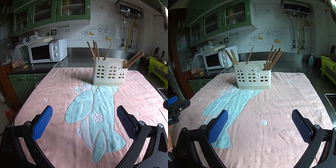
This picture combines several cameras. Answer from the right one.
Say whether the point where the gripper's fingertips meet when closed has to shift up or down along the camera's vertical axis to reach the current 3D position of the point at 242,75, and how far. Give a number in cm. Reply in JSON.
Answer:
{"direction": "up", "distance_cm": 8.5}

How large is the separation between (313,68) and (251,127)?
3.024 feet

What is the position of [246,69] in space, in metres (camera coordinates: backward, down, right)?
(-0.390, -0.071, -0.026)

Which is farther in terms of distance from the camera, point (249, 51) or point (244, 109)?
point (249, 51)

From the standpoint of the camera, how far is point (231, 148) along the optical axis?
17.7cm

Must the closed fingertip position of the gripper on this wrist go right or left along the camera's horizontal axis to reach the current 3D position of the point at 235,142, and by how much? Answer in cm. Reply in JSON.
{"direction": "left", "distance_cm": 7.1}

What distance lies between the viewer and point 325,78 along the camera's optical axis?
0.477m

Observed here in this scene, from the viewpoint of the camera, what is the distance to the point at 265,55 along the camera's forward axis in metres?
1.080

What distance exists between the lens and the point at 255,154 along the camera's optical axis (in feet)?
0.509

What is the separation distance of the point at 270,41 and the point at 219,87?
90.6cm

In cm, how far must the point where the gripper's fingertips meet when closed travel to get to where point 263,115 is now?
17.2

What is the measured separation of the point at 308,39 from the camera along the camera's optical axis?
77.3 cm

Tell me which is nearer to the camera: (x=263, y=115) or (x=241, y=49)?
(x=263, y=115)

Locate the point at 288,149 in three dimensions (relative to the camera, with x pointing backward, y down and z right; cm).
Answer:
(-15.0, 18.3, 10.0)

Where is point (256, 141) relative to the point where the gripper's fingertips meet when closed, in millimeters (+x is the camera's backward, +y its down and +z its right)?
(-67, 129, -4)

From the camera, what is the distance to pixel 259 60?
1.135 meters

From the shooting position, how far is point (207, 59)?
0.958m

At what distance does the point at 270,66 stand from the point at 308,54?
3.148 feet

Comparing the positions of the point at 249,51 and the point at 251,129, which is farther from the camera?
the point at 249,51

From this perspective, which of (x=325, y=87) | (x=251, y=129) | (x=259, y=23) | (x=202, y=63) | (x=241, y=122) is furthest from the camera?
(x=202, y=63)

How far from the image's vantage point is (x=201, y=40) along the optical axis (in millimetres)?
864

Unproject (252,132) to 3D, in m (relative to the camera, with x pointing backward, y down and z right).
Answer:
(-0.225, 0.156, -0.002)

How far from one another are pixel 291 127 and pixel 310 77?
0.506 m

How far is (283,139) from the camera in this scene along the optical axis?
18.0cm

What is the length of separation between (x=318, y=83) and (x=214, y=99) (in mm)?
690

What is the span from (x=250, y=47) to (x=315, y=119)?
1.147 metres

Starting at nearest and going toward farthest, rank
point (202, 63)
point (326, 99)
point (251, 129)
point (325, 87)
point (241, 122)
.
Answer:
1. point (251, 129)
2. point (241, 122)
3. point (326, 99)
4. point (325, 87)
5. point (202, 63)
